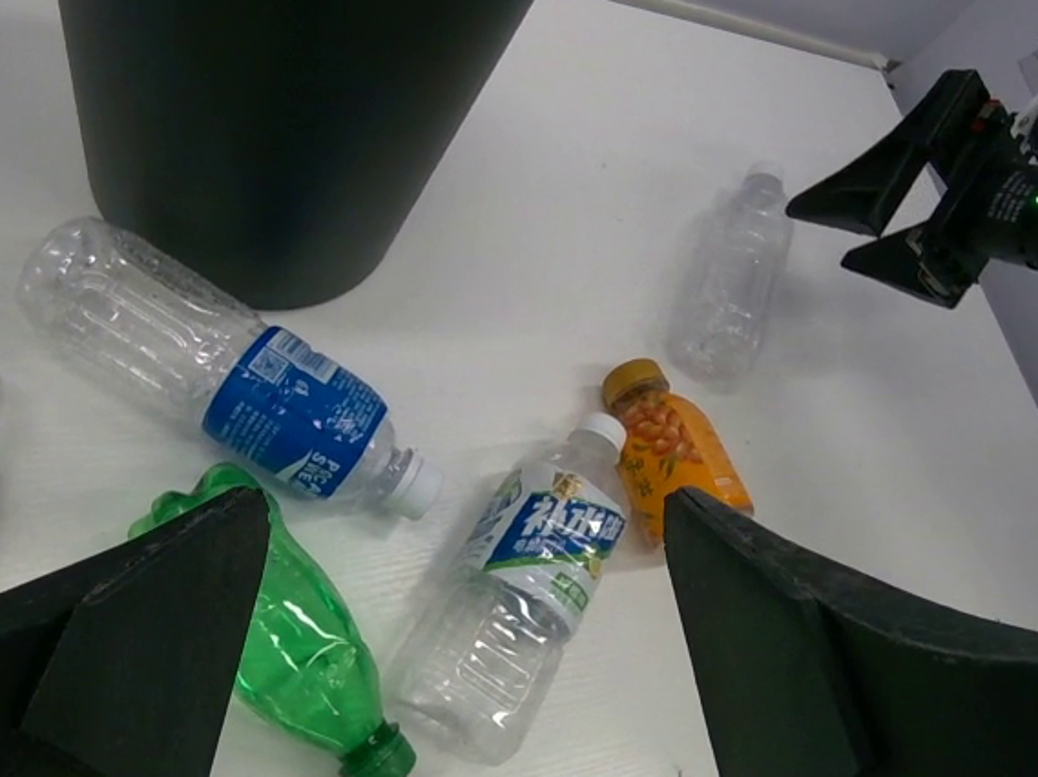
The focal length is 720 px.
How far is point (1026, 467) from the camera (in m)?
0.65
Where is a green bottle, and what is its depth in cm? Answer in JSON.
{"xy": [309, 677], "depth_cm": 29.7}
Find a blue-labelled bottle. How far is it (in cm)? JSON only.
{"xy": [117, 303], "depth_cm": 31.7}
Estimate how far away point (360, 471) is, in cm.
33.9
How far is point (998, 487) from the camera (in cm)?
62.5
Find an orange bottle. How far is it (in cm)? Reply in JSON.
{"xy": [674, 453], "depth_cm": 41.0}
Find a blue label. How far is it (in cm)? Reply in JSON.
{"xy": [289, 409], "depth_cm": 32.3}
